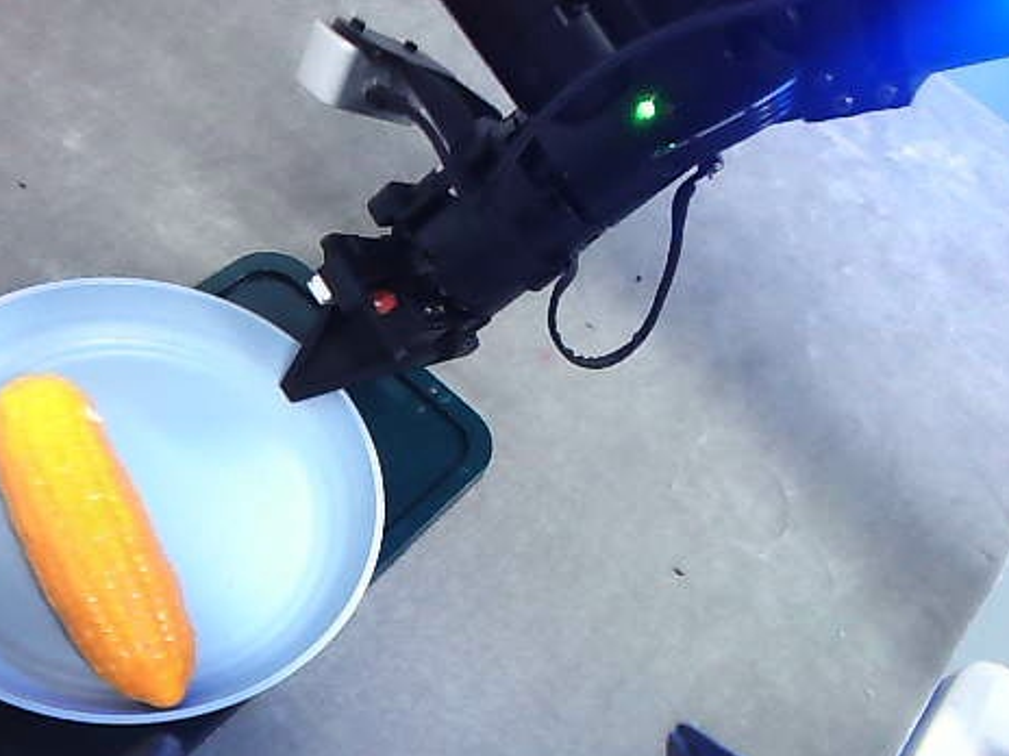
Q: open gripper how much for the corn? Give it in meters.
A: roughly 0.048m
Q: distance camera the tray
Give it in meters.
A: roughly 0.490m
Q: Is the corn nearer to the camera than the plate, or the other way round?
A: the corn
